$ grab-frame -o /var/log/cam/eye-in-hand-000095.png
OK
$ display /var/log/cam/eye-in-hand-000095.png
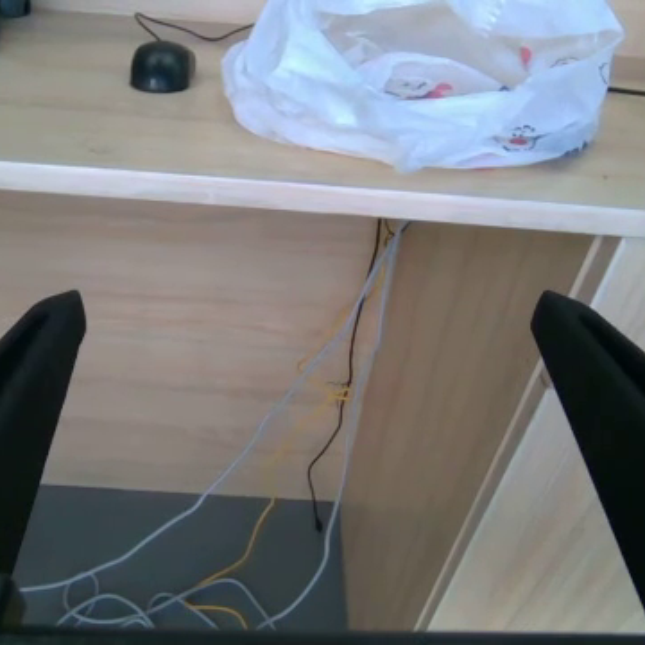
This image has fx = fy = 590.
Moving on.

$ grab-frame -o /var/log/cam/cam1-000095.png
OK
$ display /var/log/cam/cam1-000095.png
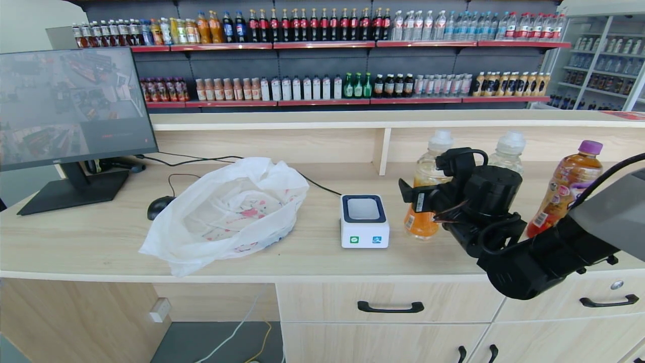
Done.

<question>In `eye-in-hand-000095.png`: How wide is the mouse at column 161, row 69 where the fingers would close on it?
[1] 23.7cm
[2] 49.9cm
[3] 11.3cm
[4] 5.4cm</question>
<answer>4</answer>
